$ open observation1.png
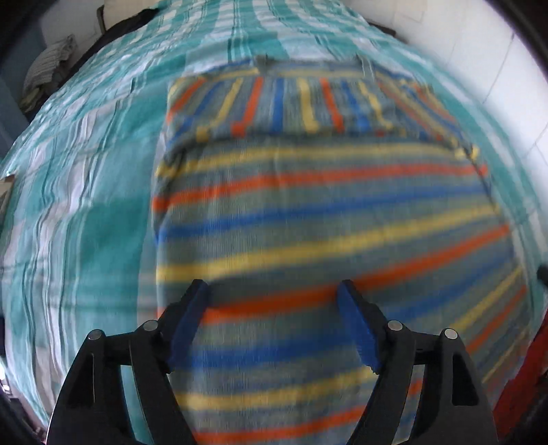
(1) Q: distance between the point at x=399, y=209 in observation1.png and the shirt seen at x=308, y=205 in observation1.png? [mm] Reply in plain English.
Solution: roughly 73 millimetres
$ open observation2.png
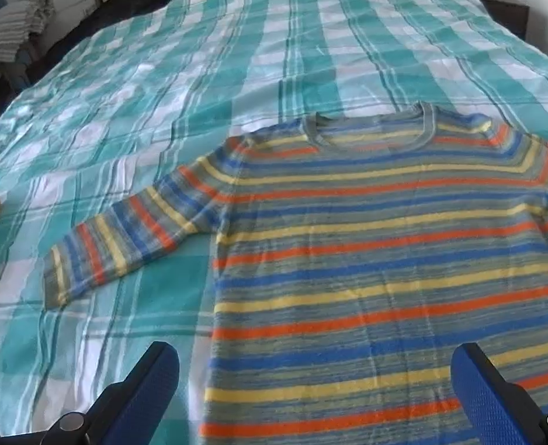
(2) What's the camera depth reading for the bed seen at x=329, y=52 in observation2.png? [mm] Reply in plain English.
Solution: It's about 735 millimetres away.
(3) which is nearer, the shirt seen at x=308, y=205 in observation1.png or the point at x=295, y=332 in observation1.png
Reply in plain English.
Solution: The point at x=295, y=332 in observation1.png is nearer the lens.
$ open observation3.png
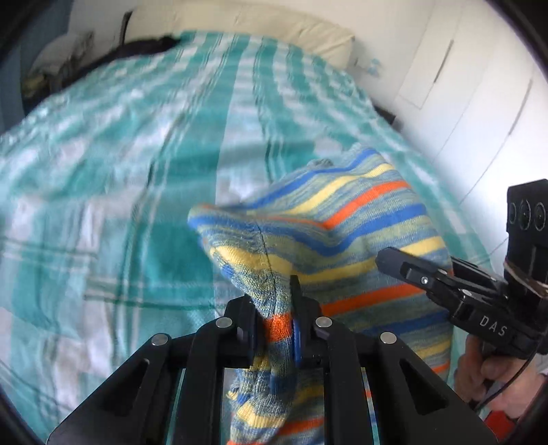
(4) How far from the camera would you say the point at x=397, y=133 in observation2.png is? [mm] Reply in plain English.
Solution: 460 millimetres.
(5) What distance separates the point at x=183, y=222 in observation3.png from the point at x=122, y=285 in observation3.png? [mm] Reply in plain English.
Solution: It's about 99 millimetres.
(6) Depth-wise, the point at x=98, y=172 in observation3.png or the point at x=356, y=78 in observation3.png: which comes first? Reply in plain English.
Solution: the point at x=98, y=172 in observation3.png
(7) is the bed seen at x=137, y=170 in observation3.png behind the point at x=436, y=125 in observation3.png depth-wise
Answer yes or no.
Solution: No
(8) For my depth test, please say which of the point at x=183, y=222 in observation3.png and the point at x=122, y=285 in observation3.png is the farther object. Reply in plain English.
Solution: The point at x=183, y=222 in observation3.png is the farther one.
